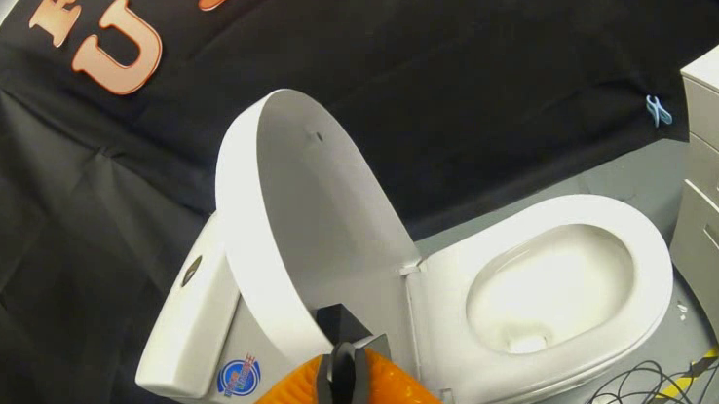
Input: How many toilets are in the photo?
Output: There is one toilet.
Input: How far does point <582, 260> lie from the point of view of this shot?
Output: 429 mm
Input: I'd like the distance from the camera to point <208, 165>.
Output: 1046 mm
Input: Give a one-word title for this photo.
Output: Toilet
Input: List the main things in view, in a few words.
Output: Toilet, black sheet, orange gripper fingers, white cabinet, cables, blue clip
Input: Depth-wise, which is further back, the tank at <192, 325> or point <125, 218>?
Output: Point <125, 218>
